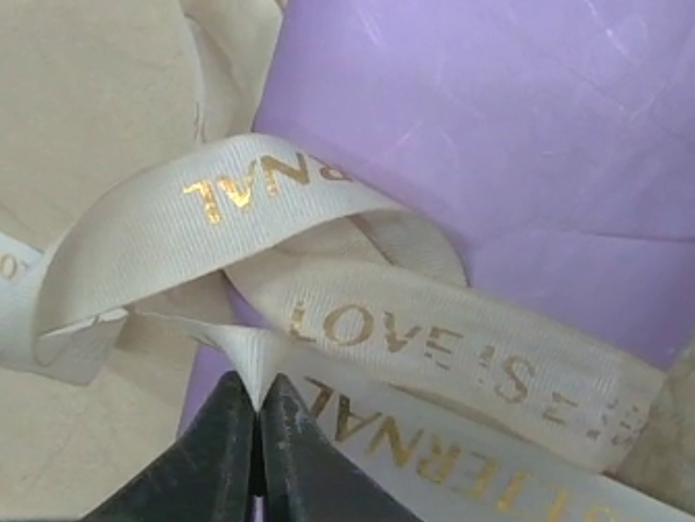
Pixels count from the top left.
(1) what depth is the spot at pixel (x=391, y=450) at
Solution: around 6.6 inches
(2) What's the depth of the spot at pixel (x=605, y=108) in this frame?
Solution: around 6.2 inches
(3) what depth is the spot at pixel (x=141, y=189) at
Solution: around 6.3 inches
(4) Give the depth of the spot at pixel (x=681, y=452) relative to the camera.
Solution: around 7.8 inches
